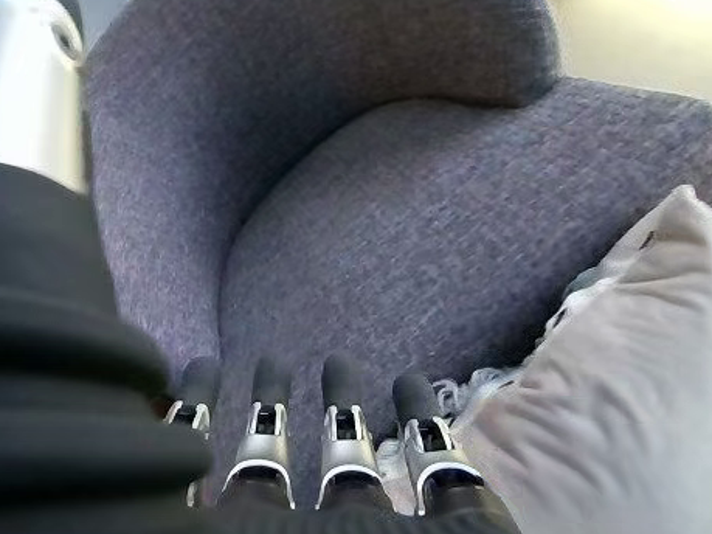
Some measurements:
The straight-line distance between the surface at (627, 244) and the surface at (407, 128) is 36.4 centimeters.
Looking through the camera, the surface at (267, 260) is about 73.2 centimeters away.
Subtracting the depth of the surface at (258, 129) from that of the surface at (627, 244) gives -43.0 centimeters.
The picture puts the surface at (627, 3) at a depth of 139.6 centimeters.
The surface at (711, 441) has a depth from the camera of 41.0 centimeters.
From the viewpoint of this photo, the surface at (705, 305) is 42.0 centimeters away.
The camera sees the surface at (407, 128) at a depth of 73.9 centimeters.
